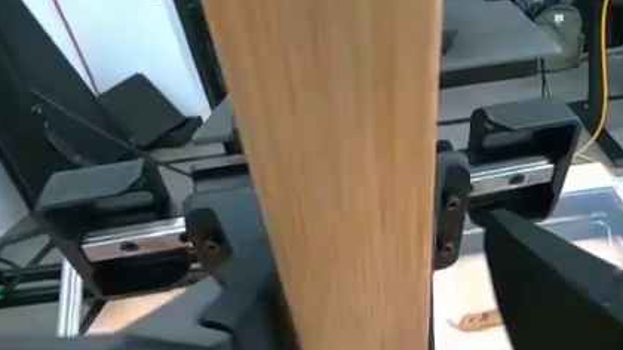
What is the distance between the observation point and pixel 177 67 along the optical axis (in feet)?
12.360

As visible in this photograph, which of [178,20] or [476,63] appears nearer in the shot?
[476,63]

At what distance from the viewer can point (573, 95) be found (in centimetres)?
283.8

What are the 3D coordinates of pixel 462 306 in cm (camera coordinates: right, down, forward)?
(18.1, 15.7, 56.8)

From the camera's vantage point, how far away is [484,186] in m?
0.176

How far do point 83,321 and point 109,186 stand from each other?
0.651 metres

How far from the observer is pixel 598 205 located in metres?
0.613

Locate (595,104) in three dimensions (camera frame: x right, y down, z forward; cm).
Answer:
(147.0, -36.2, 232.7)

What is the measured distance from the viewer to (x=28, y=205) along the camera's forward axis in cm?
302.7

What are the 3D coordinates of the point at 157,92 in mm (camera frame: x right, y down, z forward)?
(-1159, -633, 3764)

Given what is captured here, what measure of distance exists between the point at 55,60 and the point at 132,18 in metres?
0.605

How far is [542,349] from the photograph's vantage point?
0.260ft

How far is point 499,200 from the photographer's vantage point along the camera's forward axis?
19.1 cm

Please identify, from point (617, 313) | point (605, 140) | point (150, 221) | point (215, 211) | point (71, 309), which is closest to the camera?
point (617, 313)

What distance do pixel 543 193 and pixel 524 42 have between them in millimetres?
903

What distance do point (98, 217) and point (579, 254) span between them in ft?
0.502

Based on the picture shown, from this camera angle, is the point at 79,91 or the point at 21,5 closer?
the point at 21,5

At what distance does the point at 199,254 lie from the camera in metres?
0.161

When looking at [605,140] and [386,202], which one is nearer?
[386,202]

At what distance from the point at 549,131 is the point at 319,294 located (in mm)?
122

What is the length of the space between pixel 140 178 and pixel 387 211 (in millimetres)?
119

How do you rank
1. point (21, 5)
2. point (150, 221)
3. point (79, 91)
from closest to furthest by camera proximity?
point (150, 221), point (21, 5), point (79, 91)

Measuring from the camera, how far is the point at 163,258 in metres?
0.193
